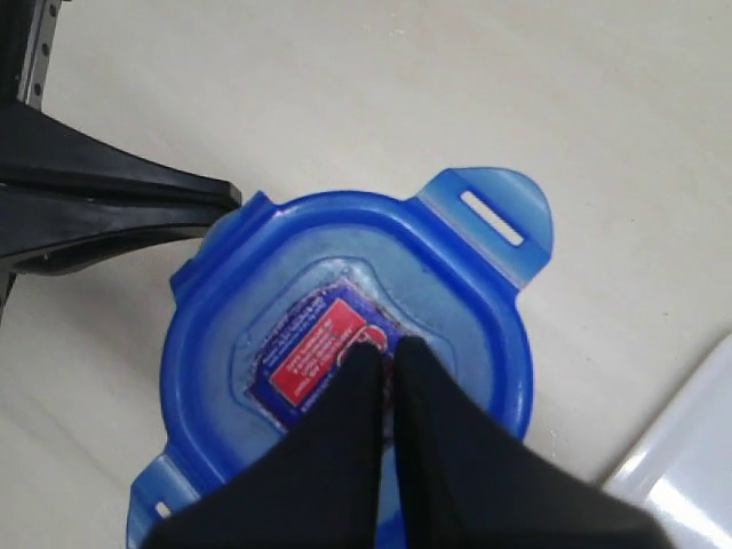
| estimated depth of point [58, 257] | 6.7 inches. |
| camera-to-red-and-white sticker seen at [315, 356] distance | 5.2 inches. |
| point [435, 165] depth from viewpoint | 13.0 inches. |
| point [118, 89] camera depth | 14.6 inches. |
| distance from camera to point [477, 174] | 6.0 inches. |
